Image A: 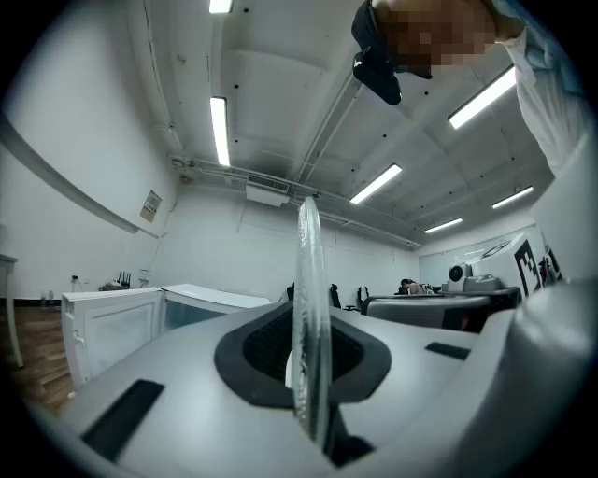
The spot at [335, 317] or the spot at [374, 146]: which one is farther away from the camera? spot at [374, 146]
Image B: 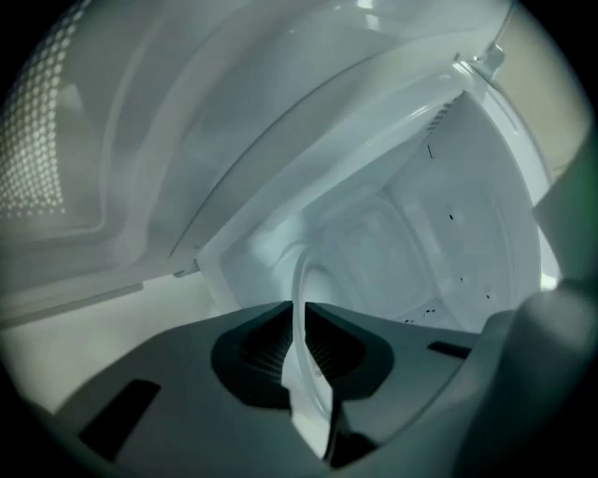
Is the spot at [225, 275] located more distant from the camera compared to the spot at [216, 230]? yes
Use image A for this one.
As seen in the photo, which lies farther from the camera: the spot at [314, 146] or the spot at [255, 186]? spot at [255, 186]
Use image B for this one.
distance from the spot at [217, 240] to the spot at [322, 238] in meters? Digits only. 0.24
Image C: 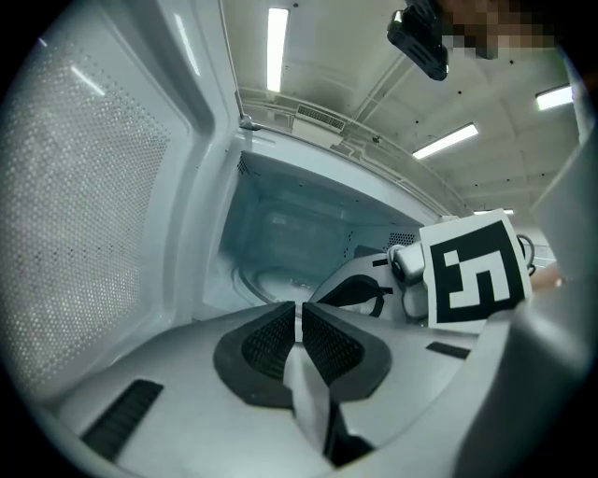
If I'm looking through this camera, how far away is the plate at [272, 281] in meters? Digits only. 0.27
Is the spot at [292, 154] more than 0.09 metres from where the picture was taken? yes
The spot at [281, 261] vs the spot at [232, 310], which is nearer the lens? spot at [232, 310]
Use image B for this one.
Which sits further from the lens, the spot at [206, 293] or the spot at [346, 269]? spot at [346, 269]
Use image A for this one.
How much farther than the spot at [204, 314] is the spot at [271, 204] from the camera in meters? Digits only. 2.75
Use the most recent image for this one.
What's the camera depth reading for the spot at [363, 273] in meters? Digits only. 0.14
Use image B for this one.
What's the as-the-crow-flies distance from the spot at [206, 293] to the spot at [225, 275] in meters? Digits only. 0.04
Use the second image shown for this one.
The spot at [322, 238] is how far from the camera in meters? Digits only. 0.30
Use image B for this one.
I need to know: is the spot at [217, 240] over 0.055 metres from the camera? yes
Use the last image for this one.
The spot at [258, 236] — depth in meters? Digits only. 0.40
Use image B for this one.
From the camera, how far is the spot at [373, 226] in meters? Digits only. 0.28
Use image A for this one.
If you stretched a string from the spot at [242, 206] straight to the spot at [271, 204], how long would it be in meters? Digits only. 0.71
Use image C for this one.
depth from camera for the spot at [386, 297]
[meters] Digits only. 0.11
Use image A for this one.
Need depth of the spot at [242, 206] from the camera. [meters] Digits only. 3.25
